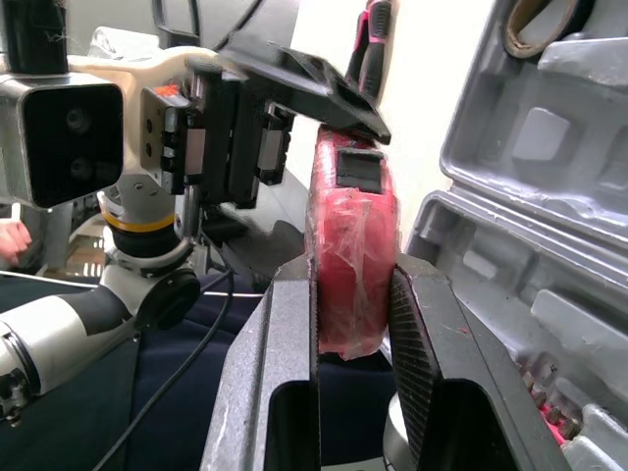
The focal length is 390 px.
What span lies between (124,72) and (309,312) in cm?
14.8

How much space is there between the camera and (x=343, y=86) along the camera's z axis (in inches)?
4.44

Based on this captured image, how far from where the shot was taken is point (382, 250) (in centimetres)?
8.5

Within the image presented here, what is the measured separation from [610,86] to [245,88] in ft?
0.500

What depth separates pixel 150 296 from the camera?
32.3 cm

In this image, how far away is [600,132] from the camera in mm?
168

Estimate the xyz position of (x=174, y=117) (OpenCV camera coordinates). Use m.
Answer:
(-0.051, -0.043, 0.137)

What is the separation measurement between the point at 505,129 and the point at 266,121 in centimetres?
13.8

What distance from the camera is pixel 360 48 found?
380 millimetres

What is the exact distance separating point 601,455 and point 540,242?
0.277 ft

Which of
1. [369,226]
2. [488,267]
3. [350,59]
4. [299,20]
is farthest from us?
[299,20]

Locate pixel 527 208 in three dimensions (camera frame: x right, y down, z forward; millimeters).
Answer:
(101, -14, 183)

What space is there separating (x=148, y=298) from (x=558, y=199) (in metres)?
0.301

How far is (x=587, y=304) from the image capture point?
0.158 m

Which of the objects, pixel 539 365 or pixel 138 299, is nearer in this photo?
pixel 539 365

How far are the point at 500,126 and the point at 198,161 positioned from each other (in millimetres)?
170

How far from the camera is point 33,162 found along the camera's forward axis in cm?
11.9

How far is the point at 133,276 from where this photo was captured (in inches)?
12.62

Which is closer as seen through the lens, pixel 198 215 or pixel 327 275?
pixel 327 275

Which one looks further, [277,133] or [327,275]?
[277,133]

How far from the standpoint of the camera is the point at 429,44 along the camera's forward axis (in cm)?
29.4

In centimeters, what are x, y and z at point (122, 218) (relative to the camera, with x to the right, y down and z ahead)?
(-14.0, -1.4, 27.5)

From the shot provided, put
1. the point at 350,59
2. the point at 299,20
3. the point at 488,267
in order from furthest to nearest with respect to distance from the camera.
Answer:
the point at 299,20 → the point at 350,59 → the point at 488,267
